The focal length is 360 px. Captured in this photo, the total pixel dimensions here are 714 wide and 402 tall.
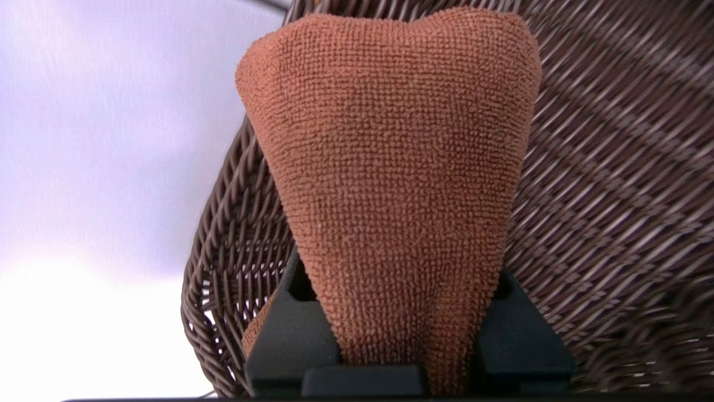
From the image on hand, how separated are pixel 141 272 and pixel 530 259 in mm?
233

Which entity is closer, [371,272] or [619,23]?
[371,272]

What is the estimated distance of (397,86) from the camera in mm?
62

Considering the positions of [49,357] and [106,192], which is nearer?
[106,192]

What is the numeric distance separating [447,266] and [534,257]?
0.121 m

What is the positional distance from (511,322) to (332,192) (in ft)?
0.149

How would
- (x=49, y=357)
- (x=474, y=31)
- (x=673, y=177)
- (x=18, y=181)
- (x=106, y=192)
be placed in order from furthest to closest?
(x=49, y=357) → (x=106, y=192) → (x=18, y=181) → (x=673, y=177) → (x=474, y=31)

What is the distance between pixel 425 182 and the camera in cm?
6.5

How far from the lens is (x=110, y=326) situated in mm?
253

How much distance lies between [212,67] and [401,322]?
157mm

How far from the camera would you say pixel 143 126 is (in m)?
0.176

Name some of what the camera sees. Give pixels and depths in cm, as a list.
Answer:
- brown towel (390, 184): 6.4 cm

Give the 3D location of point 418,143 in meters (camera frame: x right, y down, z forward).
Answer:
(0.011, -0.011, 0.064)

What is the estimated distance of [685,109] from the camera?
132mm

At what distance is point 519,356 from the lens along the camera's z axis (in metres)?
0.067

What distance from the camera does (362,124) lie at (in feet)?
0.206

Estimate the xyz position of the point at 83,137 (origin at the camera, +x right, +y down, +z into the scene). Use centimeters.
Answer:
(-12.7, -3.1, 16.6)

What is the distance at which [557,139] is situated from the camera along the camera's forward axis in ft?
0.518
